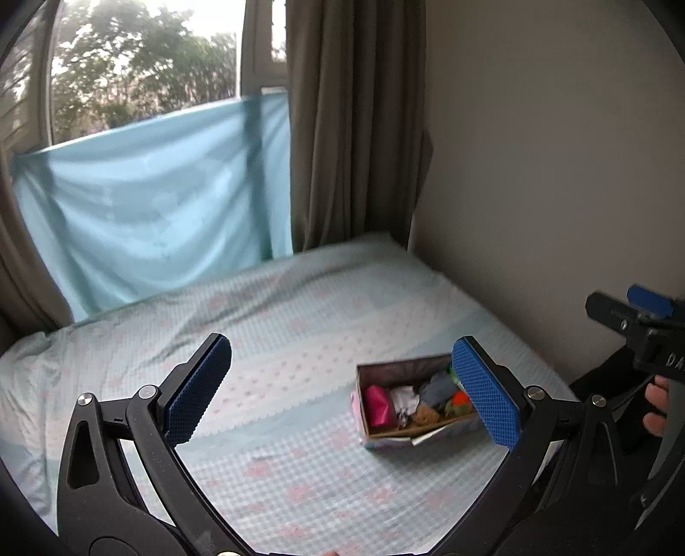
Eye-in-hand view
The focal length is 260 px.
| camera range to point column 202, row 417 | 19 in. |
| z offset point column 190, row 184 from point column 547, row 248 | 9 in. |
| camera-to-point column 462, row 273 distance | 40 in. |
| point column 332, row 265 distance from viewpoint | 37 in. |
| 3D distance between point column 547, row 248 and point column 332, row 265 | 29 in. |
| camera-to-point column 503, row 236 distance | 31 in. |
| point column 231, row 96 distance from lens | 32 in. |
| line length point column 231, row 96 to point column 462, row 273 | 46 in. |
